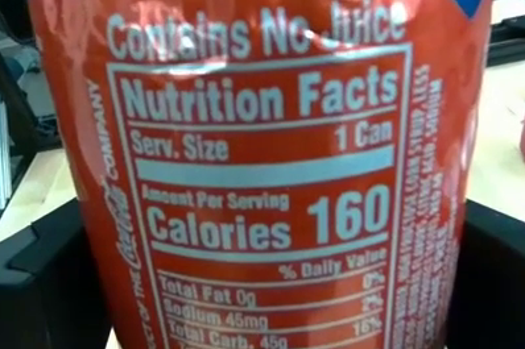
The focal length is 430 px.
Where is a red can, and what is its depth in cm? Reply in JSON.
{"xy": [261, 8], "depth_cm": 4.8}
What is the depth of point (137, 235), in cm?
6.0
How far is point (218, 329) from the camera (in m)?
0.060
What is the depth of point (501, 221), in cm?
7.7
